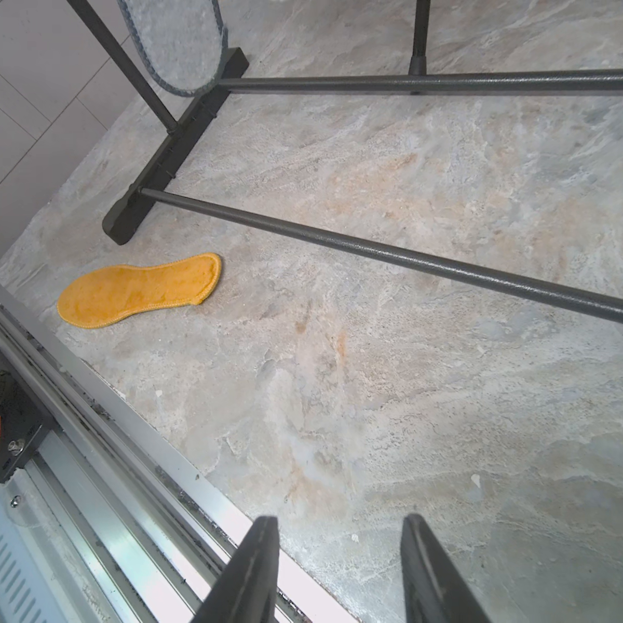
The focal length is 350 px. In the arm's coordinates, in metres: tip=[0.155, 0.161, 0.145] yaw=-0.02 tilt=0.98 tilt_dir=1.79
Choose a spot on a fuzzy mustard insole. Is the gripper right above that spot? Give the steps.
Fuzzy mustard insole: at (114, 293)
Going straight down, the gripper lands at: (415, 527)
Error right in the image ~ -0.315 m
Error up in the image ~ 0.215 m
Image right, in the arm's axes = (cos(yaw), sin(yaw)) = (cos(-0.02), sin(-0.02)) = (1.000, -0.020)
Image up, in the arm's axes = (-sin(yaw), cos(yaw)) = (0.020, 1.000)
Move = error right * image right + error up * image up = -0.315 * (1.000, -0.020) + 0.215 * (0.020, 1.000) = (-0.311, 0.221) m
Target = tip + move = (0.155, 0.161) + (-0.311, 0.221) = (-0.156, 0.382) m
Distance to move = sqrt((-0.311)**2 + 0.221**2) = 0.382 m
Lined up (within 0.02 m)? 0.382 >= 0.02, so no
